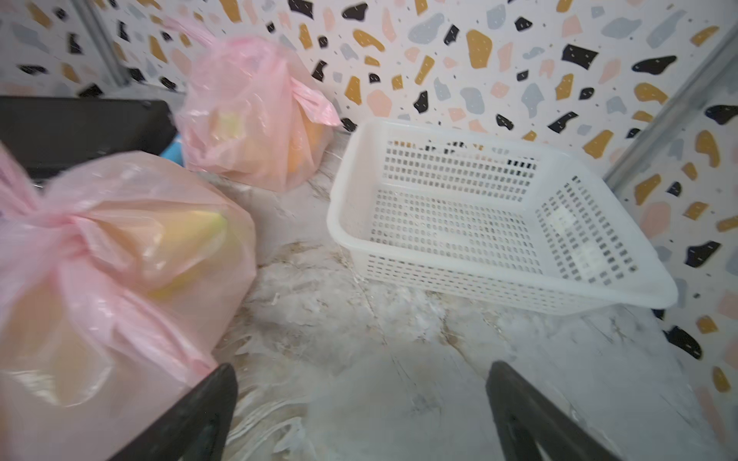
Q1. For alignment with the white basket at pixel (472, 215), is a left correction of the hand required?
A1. No.

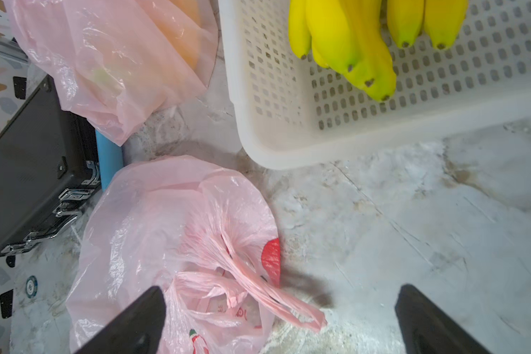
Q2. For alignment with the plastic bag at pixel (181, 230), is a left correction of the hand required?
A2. Yes.

